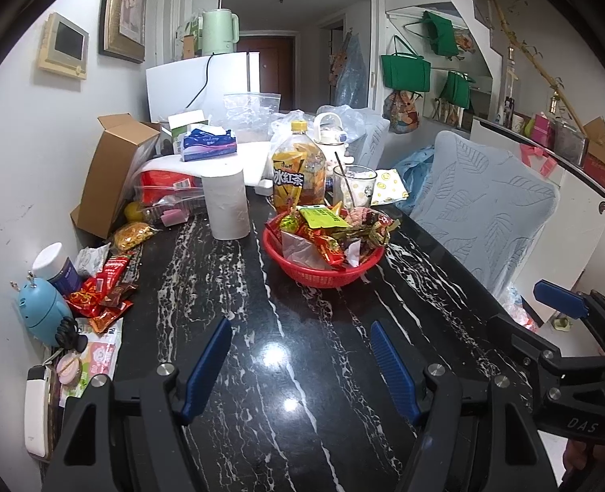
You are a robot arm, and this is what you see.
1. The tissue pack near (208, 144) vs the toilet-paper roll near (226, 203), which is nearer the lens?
Closer: the toilet-paper roll
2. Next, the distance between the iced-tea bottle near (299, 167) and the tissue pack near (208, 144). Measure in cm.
Roughly 28.7cm.
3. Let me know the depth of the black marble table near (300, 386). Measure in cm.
23.6cm from the camera.
